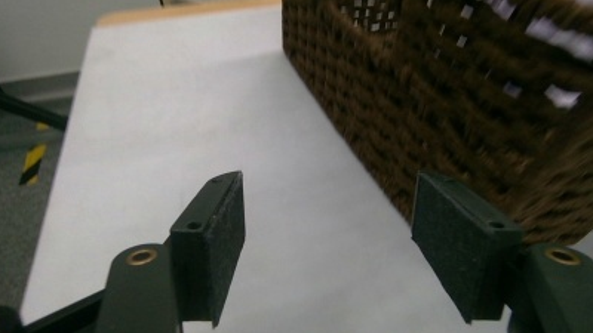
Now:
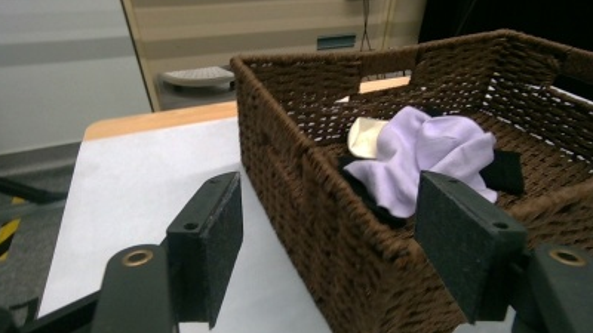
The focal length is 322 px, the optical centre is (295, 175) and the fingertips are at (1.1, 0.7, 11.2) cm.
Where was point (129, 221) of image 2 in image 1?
[153, 105]
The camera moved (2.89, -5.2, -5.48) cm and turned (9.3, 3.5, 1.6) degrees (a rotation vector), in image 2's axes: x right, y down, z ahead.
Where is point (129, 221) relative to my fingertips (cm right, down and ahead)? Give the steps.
Match in image 1: (153, 105)
Lens distortion: small
With the camera's turn undone = (153, 105) rotated by (-9.3, -3.5, -1.6) degrees = (131, 161)
Disparity in y = 161 − 221 = -60 px
Pixels from centre = 161 − 175 = -14 px
Depth = (focal length × move down − pixels from centre × move ahead) ÷ disparity = (322 × (-5.2) − (-14) × (-5.48)) ÷ (-60) = (-1674.4 − 76.72) ÷ (-60) = -1751.12 ÷ (-60) = 29.2 cm
Right of the camera = (x − centre x) × depth ÷ focal length = (129 − 295) × 29.2 ÷ 322 = -15.1 cm
Down from the camera = (y − centre y) × depth ÷ focal length = (221 − 175) × 29.2 ÷ 322 = 4.2 cm
Offset = (right, down, depth) − fingertips = (-15.1, 4.2, 29.2) − (1.1, 0.7, 11.2) = (-16.2, 3.5, 18.0) cm
Would closing now pinch that exact spot? no
